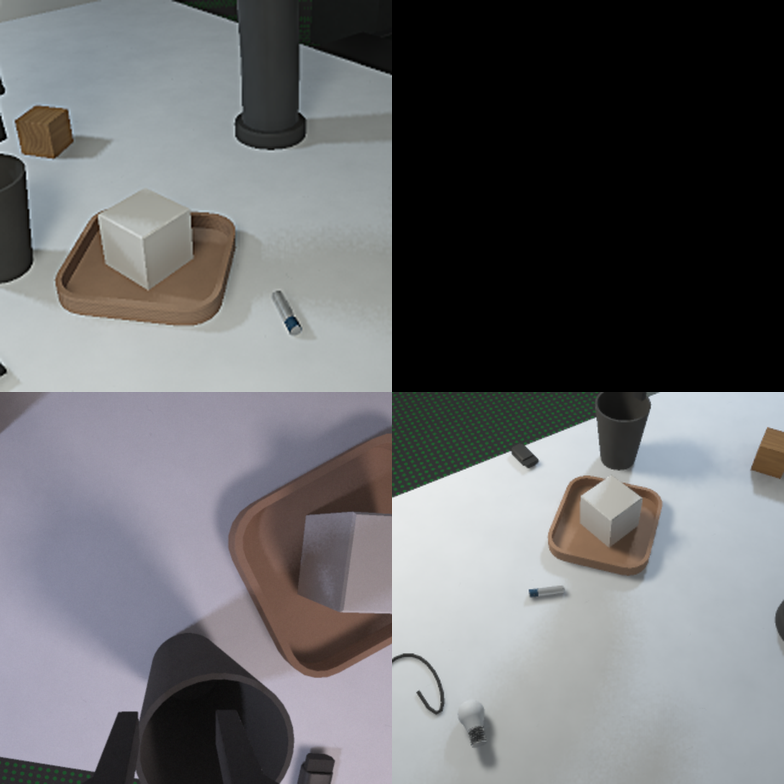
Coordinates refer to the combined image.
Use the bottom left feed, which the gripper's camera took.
Kindly provide the distance between the cup seen at <192, 714> and the plug seen at <316, 769>. [m]
0.120 m
closer one? the cup seen at <192, 714> / the plug seen at <316, 769>
The cup
depth from camera for pixel <6, 495>
[m]
0.219 m
Check which of the tray seen at <280, 546> and the block seen at <368, 563> is farther from the camera.
The tray
